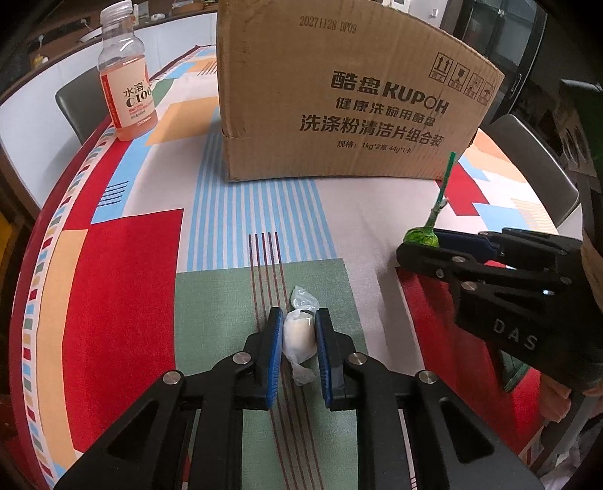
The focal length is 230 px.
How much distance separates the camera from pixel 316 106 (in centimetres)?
12.7

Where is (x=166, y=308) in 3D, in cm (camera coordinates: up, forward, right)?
(-3.2, 12.2, -8.1)

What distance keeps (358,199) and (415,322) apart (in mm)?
108

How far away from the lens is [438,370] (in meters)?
0.120

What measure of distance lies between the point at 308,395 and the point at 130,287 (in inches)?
5.15

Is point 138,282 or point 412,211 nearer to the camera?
point 138,282

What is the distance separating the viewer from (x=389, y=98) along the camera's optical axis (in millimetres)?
126

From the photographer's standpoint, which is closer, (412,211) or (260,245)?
(260,245)

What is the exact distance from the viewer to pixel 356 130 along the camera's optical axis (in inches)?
5.87

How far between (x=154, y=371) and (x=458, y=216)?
0.942ft

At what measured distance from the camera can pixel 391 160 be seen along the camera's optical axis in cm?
18.3

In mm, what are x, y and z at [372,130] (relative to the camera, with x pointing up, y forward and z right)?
(95, 151, 56)

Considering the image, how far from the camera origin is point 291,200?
0.175m

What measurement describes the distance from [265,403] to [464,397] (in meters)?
0.145

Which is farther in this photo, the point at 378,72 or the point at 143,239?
the point at 143,239

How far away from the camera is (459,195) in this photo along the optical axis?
21.8 cm

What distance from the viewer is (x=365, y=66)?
0.103 meters

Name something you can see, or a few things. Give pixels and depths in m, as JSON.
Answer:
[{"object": "cardboard box", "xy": [351, 102], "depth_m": 0.127}, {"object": "white wrapped candy", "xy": [299, 334], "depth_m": 0.112}, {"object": "tablecloth", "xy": [124, 256], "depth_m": 0.134}, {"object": "green lollipop", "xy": [421, 236], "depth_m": 0.137}]
